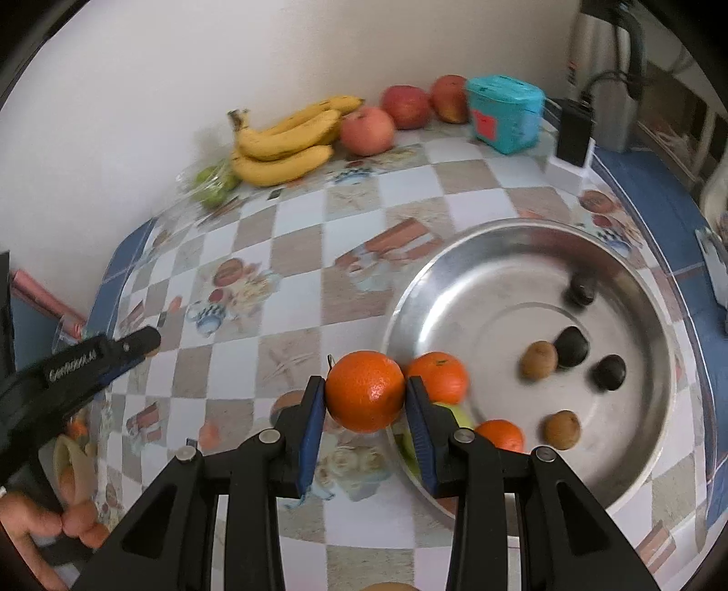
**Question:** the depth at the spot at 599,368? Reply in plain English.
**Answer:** From where the picture was taken, the spot at 599,368 is about 14.5 centimetres away.

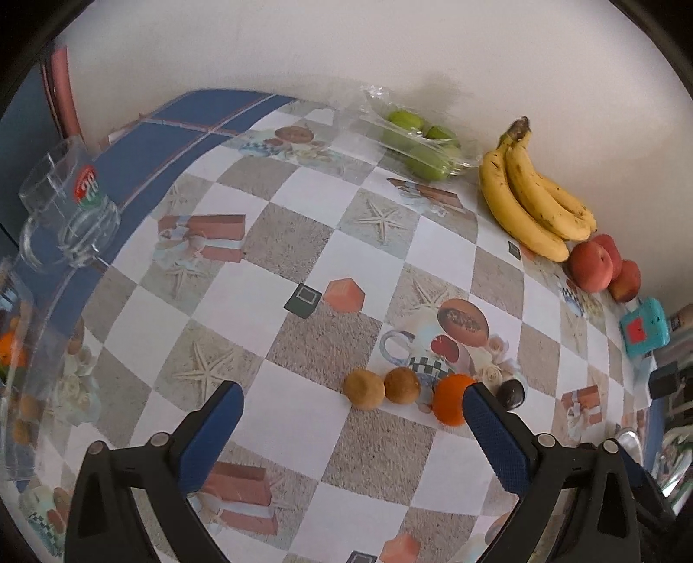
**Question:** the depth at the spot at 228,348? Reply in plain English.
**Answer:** From where the picture was taken, the spot at 228,348 is about 17.1 centimetres away.

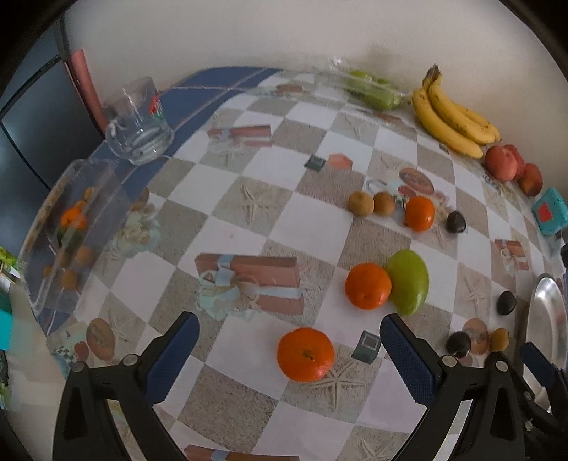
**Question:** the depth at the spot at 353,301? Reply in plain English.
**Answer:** From where the picture was taken, the spot at 353,301 is about 16.0 centimetres away.

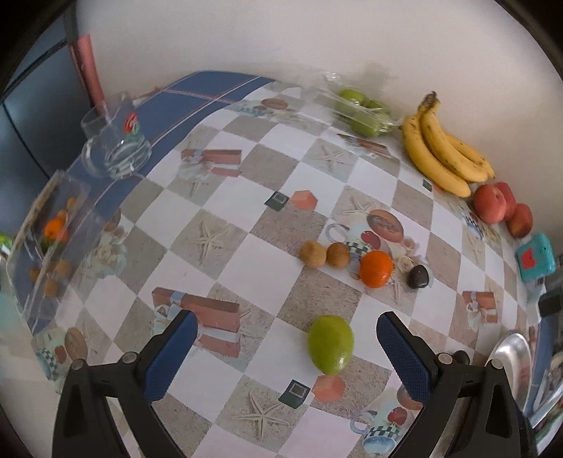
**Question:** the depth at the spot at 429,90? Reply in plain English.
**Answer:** From where the picture was taken, the spot at 429,90 is about 26.7 centimetres away.

